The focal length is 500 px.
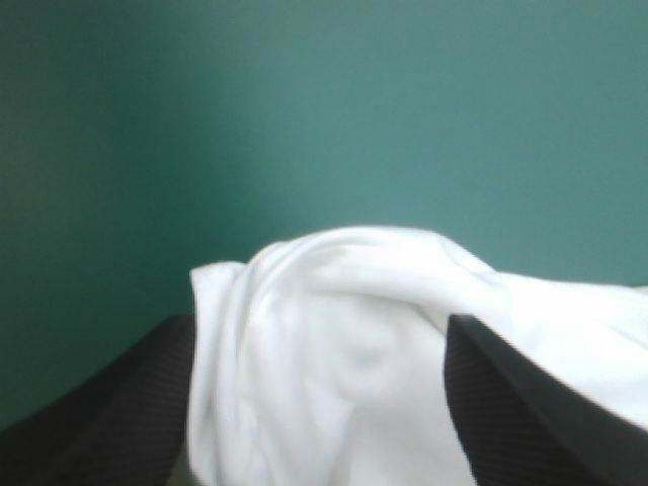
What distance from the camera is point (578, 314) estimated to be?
19.2cm

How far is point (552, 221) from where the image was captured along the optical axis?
0.623 feet

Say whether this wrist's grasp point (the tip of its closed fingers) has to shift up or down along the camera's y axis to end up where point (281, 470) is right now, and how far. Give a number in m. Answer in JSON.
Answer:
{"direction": "down", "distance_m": 0.059}

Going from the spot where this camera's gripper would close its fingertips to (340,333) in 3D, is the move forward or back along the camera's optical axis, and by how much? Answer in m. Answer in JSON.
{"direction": "forward", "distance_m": 0.068}

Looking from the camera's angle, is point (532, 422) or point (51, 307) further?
point (51, 307)

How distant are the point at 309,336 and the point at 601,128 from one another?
0.452 feet

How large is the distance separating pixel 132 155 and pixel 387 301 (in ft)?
0.368

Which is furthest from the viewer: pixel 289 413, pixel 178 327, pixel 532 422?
pixel 289 413

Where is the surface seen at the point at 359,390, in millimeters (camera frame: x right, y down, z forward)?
(15, 64, 188)

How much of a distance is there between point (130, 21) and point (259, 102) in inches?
2.39

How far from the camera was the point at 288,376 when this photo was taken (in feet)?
0.607

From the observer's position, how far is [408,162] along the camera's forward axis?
0.193 meters

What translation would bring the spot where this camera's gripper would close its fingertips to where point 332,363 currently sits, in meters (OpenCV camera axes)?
(0.003, 0.023, 0.068)

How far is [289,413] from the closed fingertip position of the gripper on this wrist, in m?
0.076

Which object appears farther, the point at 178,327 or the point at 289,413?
the point at 289,413

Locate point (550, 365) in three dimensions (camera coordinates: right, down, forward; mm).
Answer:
(85, 54, 187)

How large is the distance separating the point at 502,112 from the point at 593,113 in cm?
3.5

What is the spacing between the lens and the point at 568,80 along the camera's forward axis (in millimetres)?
197

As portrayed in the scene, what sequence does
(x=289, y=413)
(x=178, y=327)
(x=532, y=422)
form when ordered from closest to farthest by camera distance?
(x=532, y=422) < (x=178, y=327) < (x=289, y=413)

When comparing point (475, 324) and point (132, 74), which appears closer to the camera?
point (475, 324)

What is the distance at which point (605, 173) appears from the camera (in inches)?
7.57

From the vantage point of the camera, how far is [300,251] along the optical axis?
0.627 feet

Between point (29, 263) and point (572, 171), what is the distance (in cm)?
20.7

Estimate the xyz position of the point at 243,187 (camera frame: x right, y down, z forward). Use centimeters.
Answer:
(-2.9, -1.2, 19.1)

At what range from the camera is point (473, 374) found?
10.1cm

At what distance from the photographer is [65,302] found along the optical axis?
0.609 feet

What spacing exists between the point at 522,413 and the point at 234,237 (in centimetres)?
12.8
